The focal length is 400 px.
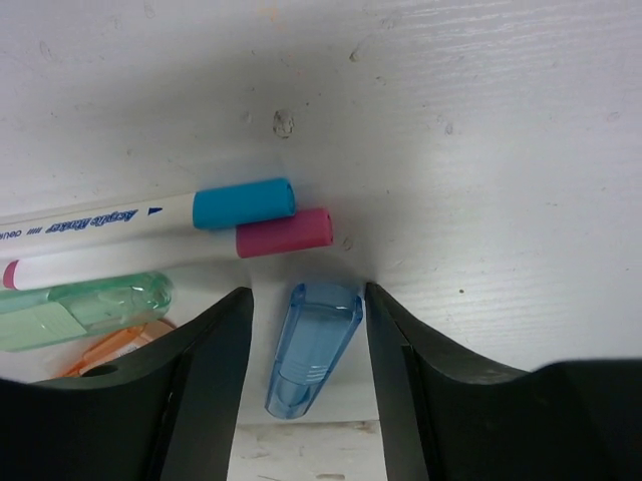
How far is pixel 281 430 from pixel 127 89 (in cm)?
17.9

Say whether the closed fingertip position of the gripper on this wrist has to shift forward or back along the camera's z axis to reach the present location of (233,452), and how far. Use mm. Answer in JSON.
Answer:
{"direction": "forward", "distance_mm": 69}

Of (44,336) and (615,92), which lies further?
(44,336)

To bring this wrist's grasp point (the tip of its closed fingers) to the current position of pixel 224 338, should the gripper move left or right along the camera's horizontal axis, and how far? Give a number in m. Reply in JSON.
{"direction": "left", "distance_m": 0.021}

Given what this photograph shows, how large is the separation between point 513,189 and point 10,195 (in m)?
0.164

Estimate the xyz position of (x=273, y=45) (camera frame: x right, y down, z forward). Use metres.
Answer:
(-0.013, -0.050, 0.101)

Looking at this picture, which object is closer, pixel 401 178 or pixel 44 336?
pixel 401 178

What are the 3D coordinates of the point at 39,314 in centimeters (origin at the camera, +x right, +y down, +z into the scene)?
(-11.0, 2.7, 15.2)

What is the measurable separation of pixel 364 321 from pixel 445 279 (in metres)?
0.036

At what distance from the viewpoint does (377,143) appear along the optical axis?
0.377 feet

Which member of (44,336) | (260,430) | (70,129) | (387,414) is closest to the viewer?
(387,414)

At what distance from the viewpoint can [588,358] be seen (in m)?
0.167

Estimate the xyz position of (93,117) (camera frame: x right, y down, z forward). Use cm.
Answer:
(-6.7, -3.7, 11.4)

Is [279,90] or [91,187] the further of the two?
[91,187]

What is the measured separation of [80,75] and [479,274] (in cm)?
14.0

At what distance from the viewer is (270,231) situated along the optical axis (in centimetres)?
12.7

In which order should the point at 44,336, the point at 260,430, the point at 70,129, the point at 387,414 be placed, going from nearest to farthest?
the point at 387,414
the point at 70,129
the point at 44,336
the point at 260,430

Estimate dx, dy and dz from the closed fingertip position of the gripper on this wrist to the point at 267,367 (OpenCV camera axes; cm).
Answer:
(-2.0, 3.7, 3.1)

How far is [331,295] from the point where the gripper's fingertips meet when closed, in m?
0.009

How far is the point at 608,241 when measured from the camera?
0.429 ft

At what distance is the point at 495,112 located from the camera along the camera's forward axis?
0.354 feet

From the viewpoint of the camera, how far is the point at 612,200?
0.122 meters

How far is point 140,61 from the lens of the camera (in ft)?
0.342

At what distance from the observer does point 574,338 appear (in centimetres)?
16.0

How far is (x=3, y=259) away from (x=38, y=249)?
0.049 feet

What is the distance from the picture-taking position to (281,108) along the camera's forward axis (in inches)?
4.34

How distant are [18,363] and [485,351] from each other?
0.217 m
